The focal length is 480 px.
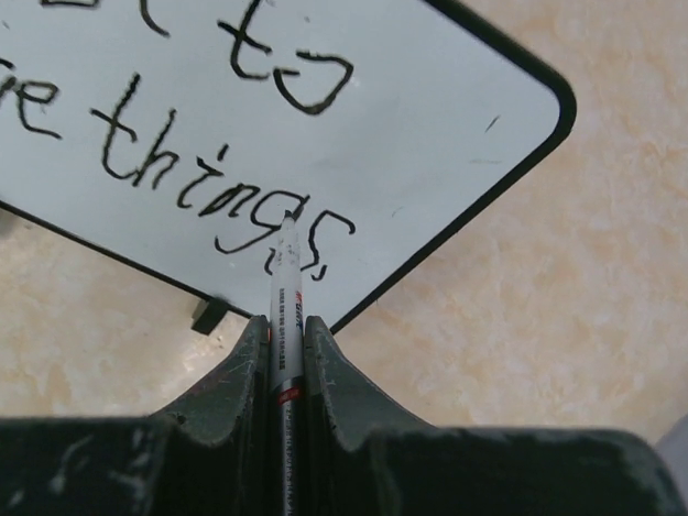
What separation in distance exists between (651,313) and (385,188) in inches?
14.31

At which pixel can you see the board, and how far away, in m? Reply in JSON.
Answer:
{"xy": [432, 114], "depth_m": 0.186}

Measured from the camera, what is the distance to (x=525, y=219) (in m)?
0.399

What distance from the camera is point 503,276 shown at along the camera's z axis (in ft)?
1.303

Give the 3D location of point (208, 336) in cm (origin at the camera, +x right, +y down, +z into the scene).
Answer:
(-9.4, 5.4, 32.1)

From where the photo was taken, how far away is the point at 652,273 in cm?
45.0

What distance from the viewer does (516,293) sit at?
1.323 ft

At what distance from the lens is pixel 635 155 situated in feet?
1.414

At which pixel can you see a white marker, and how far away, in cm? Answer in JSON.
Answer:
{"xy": [285, 291], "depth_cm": 14.7}

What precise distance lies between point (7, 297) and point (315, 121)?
8.99 inches

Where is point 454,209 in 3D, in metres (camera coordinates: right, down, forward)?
(0.049, -0.022, 0.218)

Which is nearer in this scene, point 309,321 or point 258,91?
point 309,321

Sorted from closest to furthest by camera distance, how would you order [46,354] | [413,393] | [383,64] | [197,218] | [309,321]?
[309,321] → [383,64] → [197,218] → [46,354] → [413,393]

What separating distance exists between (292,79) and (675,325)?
17.85 inches

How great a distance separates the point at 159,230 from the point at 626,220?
393mm

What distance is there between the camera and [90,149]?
0.215 metres

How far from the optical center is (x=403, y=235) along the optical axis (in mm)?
234

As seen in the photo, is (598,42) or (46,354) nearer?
(46,354)

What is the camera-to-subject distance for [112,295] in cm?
29.7
